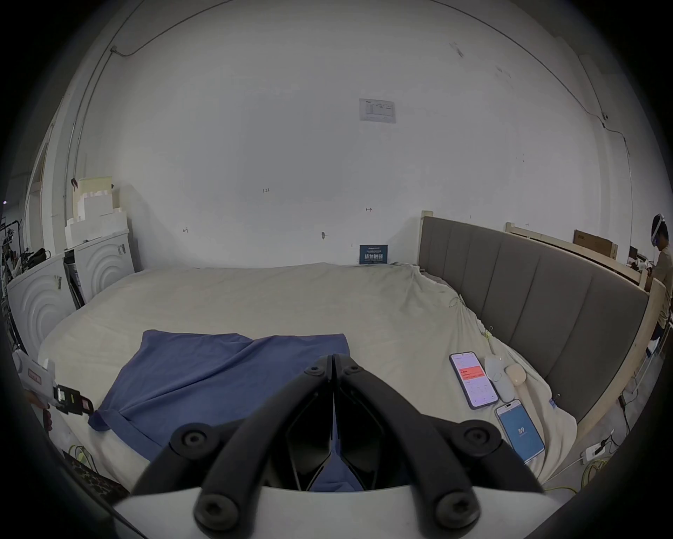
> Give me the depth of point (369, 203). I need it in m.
approx. 1.122 m
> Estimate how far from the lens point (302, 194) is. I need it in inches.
approx. 43.0 in
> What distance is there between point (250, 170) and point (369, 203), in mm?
approx. 744 mm
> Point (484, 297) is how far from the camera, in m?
approx. 0.530 m
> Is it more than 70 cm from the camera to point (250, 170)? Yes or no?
yes
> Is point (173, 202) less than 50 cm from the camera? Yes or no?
no
